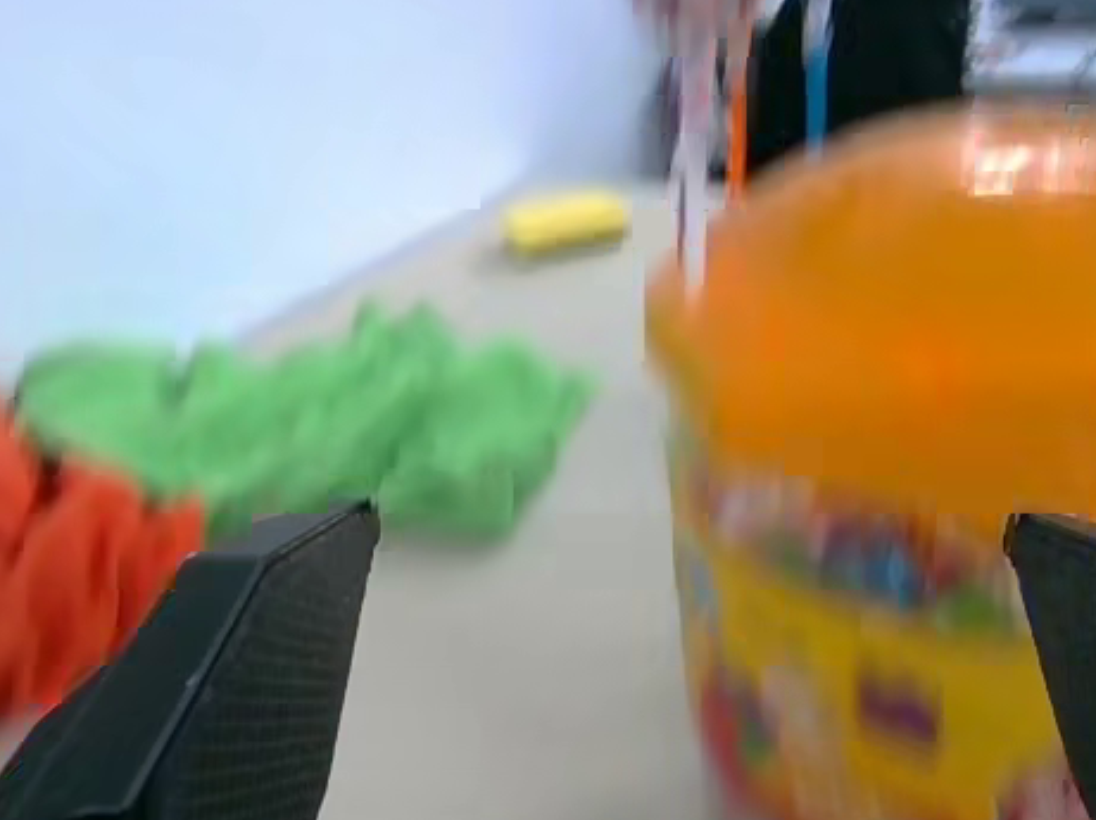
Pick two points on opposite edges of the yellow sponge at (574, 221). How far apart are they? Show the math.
Real span ≈ 10.4 cm
Opposite edges: (505, 233), (627, 212)
Span in pixels = √((627 − 505)² + (233 − 212)²) = 124 px
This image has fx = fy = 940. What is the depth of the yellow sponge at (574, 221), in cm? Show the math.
Distance = focal length × real span ÷ span in pixels = 940 × 10.4 ÷ 124 = 78.8 cm
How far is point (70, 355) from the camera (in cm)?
53.3
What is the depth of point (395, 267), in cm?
76.1
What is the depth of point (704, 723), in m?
0.225
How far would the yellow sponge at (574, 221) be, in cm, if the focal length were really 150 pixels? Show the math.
Distance = focal length × real span ÷ span in pixels = 150 × 10.4 ÷ 124 = 12.6 cm
